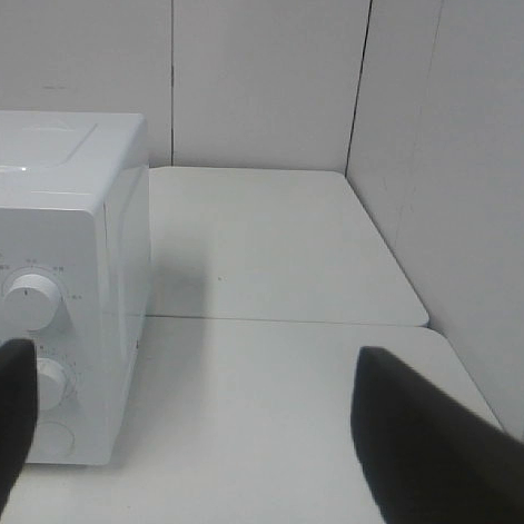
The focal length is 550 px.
What's the horizontal offset of the large white round power knob located at 33,296 from the tool tip in this view?
left: 11.1 centimeters

How far must the jaws travel forward to reach the level of the large white round power knob located at 33,296?
24.7 centimeters

